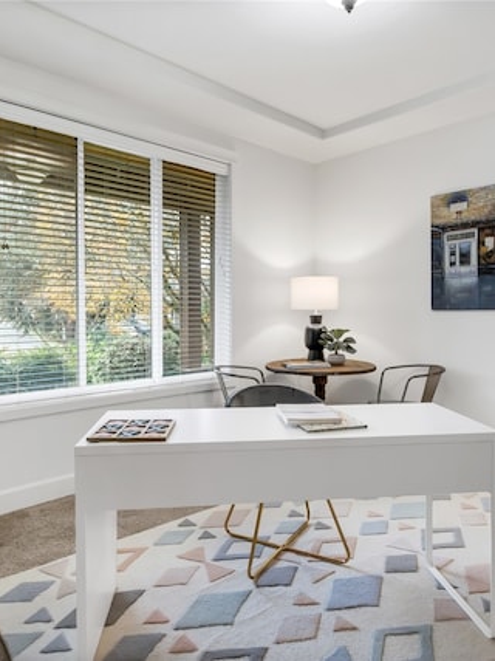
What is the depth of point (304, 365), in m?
3.898
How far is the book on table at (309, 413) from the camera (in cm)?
182.4
